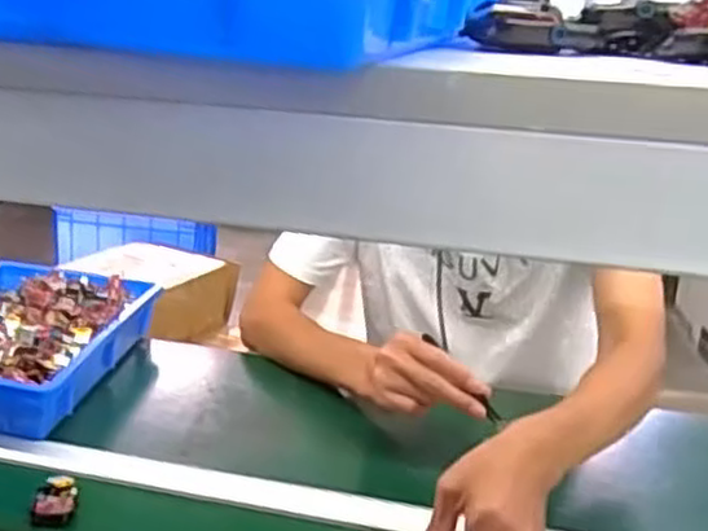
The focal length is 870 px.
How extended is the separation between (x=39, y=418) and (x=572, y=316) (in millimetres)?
617

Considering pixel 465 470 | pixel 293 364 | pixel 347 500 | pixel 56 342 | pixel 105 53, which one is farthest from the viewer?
pixel 293 364

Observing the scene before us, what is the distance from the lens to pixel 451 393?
2.778ft

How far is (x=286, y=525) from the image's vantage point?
2.439 ft

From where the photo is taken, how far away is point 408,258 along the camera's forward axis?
3.576 feet

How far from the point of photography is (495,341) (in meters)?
1.091

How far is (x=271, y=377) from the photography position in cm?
102.4

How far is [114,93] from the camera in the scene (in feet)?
0.871

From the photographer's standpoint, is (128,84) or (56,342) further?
(56,342)

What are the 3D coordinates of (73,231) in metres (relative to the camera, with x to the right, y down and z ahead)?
(-0.909, -0.109, 2.726)

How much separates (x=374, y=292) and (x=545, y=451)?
1.482 feet

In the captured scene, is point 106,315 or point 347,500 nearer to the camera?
point 347,500

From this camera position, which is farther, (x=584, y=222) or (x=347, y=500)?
(x=347, y=500)

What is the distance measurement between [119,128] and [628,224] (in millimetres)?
158

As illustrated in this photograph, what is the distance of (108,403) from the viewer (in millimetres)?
940

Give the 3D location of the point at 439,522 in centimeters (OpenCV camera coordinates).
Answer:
(6.2, 19.7, 70.5)

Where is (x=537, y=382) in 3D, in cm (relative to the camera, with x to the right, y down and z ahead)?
(21.0, 13.6, 109.3)

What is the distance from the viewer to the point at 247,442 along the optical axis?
0.890 meters

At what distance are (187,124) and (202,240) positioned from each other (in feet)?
8.351

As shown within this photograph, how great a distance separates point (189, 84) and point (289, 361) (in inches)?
30.84

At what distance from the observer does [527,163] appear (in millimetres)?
271

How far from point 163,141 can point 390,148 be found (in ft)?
0.236

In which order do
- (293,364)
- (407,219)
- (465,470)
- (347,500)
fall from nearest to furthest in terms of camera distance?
1. (407,219)
2. (465,470)
3. (347,500)
4. (293,364)
